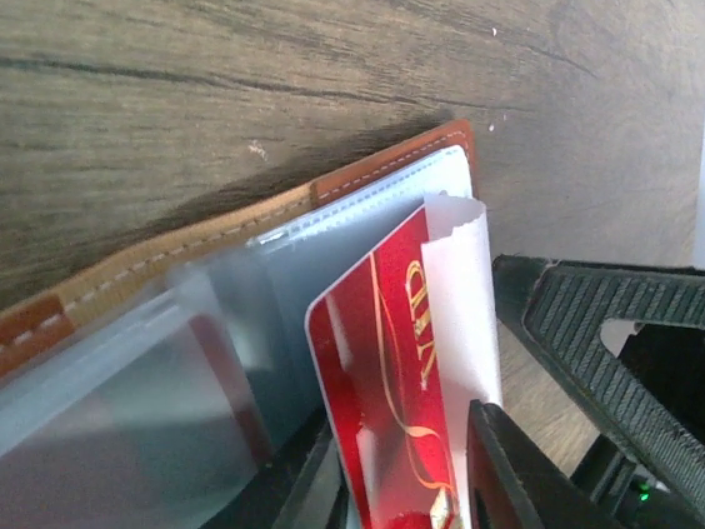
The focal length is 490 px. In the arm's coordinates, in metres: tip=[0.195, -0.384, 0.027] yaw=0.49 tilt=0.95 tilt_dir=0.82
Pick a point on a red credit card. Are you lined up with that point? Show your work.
Red credit card: pixel (381, 389)
Going straight down, the gripper lands at: (397, 430)
Offset right in the picture: about -0.004 m
Offset up in the picture: about 0.010 m
Picture right, in the arm's axes = (cos(yaw), sin(yaw)) = (cos(0.49), sin(0.49)) = (0.882, 0.471)
Picture up, in the arm's axes = (-sin(yaw), cos(yaw)) = (-0.471, 0.882)
Move = offset right * picture right + offset up * picture up = -0.004 * (0.882, 0.471) + 0.010 * (-0.471, 0.882) = (-0.008, 0.007) m
New position = tip + move = (0.195, -0.384) + (-0.008, 0.007) = (0.187, -0.377) m
Distance to move = sqrt((-0.008)^2 + 0.007^2) = 0.011 m
Lined up (within 0.02 m)? 0.011 < 0.02, so yes
